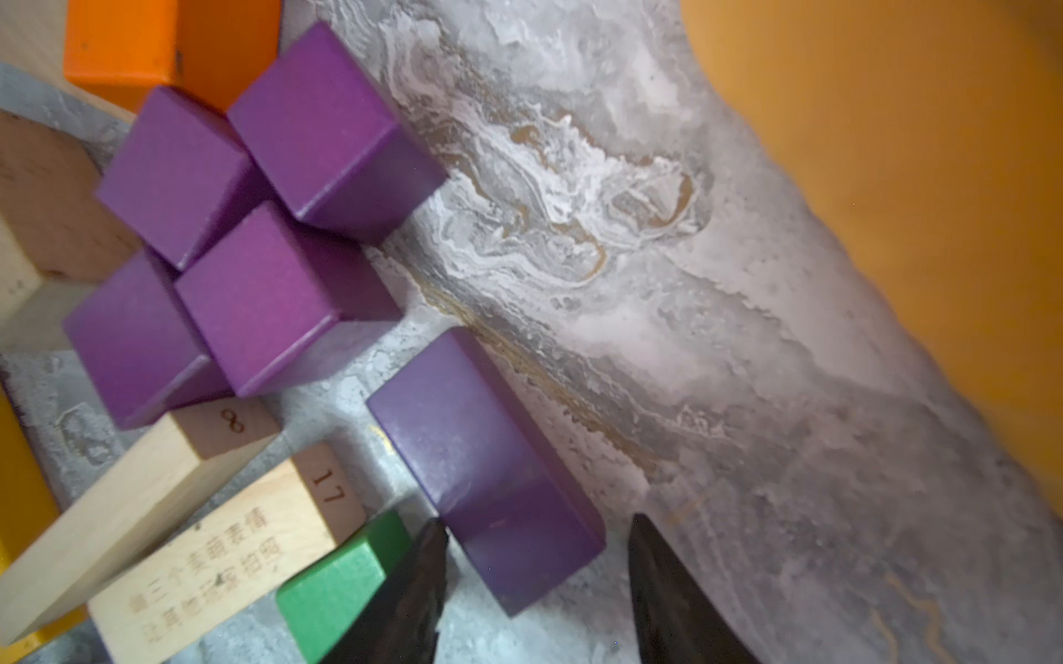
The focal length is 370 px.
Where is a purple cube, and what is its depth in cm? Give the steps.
Position in the image: (349, 164)
Endpoints: (277, 190), (386, 101)
Span in the image = √((386 - 277)² + (190 - 101)²) = 141 px
Physical span ≈ 2.9 cm
Distance = focal length × physical span / span in the image = 370 × 2.9 / 141 = 7.6 cm
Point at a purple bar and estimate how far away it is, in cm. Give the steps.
Position in the image: (182, 185)
Endpoints: (134, 230), (229, 125)
Span in the image = √((229 - 134)² + (230 - 125)²) = 142 px
Physical span ≈ 3.1 cm
Distance = focal length × physical span / span in the image = 370 × 3.1 / 142 = 8.1 cm
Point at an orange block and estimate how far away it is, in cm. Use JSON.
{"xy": [201, 47], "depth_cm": 8.9}
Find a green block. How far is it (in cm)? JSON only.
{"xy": [323, 600], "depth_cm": 9.3}
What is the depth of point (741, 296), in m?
0.10
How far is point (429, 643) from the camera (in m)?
0.09
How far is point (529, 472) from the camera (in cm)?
8.6
